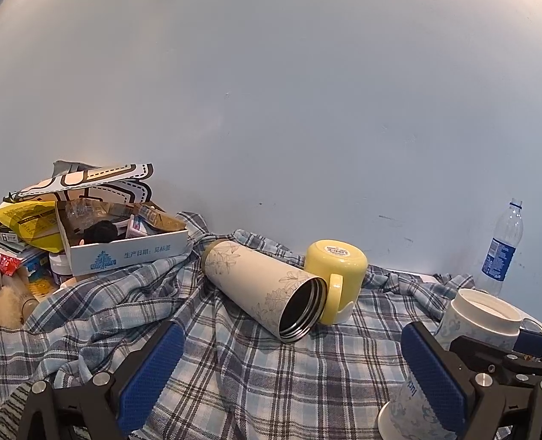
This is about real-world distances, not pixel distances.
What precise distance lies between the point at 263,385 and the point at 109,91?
2.040 feet

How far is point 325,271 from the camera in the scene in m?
0.308

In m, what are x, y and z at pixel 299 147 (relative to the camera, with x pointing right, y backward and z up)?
(0.052, -0.477, 0.137)

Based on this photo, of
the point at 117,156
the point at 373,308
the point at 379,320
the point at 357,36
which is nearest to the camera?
the point at 379,320

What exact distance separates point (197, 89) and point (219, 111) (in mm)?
68

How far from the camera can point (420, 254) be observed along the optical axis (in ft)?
1.696

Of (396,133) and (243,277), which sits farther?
(396,133)

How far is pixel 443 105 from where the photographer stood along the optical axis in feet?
1.398

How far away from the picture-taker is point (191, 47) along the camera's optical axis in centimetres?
43.1

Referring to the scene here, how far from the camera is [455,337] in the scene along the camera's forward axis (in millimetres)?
127

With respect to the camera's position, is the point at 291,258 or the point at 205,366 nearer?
the point at 205,366

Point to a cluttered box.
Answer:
[122, 236]

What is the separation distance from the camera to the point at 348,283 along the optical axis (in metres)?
0.306

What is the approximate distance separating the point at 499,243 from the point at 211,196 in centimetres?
59.1

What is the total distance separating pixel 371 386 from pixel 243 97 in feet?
1.621

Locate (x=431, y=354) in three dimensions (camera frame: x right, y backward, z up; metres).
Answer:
(0.059, -0.074, -0.049)

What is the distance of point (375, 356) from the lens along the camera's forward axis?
25.8cm

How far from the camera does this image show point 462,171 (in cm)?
45.9
